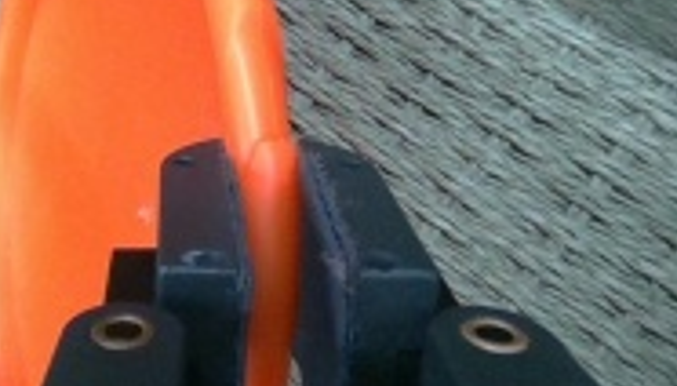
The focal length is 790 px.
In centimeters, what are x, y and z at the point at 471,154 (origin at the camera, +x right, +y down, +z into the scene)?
(3.6, -1.1, 23.4)

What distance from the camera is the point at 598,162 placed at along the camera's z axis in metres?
0.233

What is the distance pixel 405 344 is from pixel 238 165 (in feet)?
0.098

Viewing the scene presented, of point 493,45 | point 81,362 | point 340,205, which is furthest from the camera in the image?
point 493,45

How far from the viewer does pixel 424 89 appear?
0.237 meters

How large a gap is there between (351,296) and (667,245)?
0.581ft

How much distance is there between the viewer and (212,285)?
7.5 cm

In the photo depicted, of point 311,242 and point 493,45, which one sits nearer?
point 311,242

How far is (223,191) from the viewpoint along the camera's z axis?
89 millimetres

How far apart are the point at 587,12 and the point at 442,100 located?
4.8 cm

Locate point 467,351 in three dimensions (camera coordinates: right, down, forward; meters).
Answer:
(0.010, 0.013, 0.071)

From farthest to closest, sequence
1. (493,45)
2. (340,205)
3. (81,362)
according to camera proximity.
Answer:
(493,45), (340,205), (81,362)

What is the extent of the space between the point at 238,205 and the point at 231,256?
12 mm

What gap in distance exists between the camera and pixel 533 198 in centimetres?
23.2

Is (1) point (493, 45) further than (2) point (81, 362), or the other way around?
(1) point (493, 45)

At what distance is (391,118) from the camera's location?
0.771 feet

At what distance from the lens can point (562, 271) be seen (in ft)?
0.749

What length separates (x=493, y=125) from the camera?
23.5 cm

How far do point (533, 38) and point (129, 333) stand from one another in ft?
0.632

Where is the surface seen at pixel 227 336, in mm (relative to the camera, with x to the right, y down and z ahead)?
(-11, 14, 76)

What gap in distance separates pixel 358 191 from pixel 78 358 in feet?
0.127

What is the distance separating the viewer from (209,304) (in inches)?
2.95
